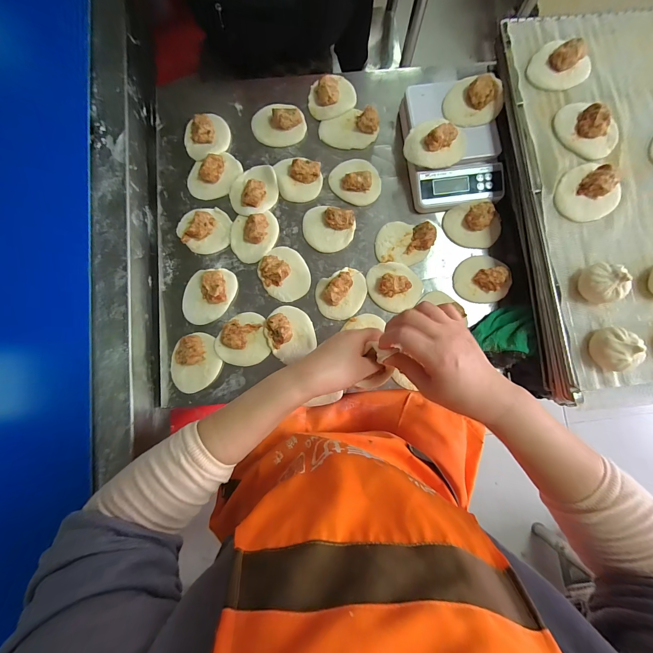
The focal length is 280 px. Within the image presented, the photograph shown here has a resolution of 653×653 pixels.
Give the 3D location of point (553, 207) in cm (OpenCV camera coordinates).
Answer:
(34.3, -18.0, 42.5)

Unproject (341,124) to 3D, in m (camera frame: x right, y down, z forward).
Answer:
(0.029, -0.375, 0.522)

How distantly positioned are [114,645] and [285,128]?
2.140 feet

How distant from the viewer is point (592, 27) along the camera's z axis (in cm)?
46.0

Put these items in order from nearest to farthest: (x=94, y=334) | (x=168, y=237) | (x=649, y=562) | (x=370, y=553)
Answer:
1. (x=370, y=553)
2. (x=649, y=562)
3. (x=94, y=334)
4. (x=168, y=237)

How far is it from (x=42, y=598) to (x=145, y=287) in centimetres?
39.8

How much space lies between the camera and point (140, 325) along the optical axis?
0.461 metres

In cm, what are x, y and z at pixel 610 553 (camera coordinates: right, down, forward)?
(26.3, 21.0, 26.1)

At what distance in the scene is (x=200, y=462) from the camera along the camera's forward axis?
0.269 meters

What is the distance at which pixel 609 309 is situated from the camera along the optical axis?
0.402m

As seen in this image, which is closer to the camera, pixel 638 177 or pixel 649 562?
pixel 649 562

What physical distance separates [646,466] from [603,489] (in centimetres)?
177.8

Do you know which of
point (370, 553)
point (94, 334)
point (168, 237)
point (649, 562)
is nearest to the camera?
point (370, 553)

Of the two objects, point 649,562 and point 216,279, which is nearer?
point 649,562

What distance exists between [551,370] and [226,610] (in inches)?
19.48

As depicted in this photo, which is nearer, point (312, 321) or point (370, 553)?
point (370, 553)

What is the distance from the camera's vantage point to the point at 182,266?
497 millimetres

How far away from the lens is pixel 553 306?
0.417 metres

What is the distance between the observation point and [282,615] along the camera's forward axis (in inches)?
7.07

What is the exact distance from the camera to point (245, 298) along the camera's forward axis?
0.495 m

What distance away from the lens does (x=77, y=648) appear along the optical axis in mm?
177

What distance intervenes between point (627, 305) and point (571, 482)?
1.000 feet

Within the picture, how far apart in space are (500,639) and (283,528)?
0.164 m
